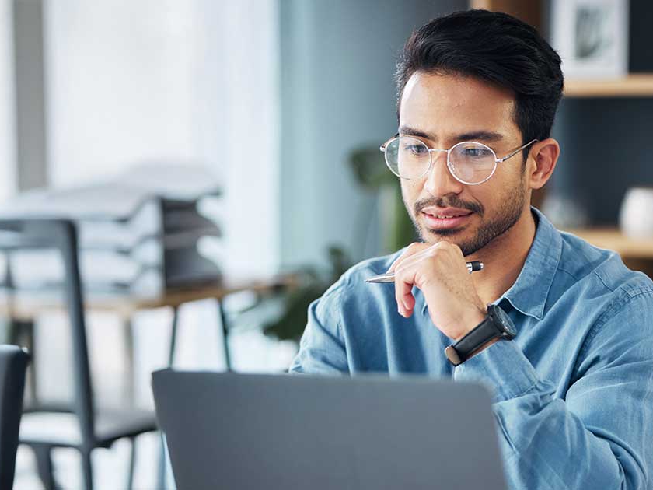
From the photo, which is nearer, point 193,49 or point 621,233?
point 621,233

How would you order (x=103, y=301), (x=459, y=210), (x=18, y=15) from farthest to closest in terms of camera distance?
(x=18, y=15) → (x=103, y=301) → (x=459, y=210)

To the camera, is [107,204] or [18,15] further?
[18,15]

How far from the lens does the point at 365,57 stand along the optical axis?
12.5 feet

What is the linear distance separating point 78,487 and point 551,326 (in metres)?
2.37

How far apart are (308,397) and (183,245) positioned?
1.85 meters

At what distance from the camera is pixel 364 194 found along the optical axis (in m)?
3.86

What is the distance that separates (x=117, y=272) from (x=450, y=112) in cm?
136

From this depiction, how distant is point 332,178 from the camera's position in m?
3.94

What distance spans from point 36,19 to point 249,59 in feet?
2.32

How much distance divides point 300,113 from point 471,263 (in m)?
2.56

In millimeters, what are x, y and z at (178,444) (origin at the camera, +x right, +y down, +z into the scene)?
(-127, 171, 997)

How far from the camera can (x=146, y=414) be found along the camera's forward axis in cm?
257

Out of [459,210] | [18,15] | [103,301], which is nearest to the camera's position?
[459,210]

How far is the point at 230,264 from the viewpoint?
3932 millimetres

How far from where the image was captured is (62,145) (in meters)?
3.66

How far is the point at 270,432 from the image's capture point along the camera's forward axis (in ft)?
3.09

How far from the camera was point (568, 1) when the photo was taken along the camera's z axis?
300cm

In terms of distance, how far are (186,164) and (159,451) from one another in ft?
3.01

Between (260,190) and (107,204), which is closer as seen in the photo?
(107,204)

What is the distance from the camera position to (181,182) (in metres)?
2.80

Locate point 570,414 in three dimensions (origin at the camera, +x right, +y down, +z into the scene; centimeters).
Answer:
(25, 18, 119)

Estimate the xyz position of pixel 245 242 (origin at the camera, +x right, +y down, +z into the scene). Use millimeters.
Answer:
(-276, -9, 3942)
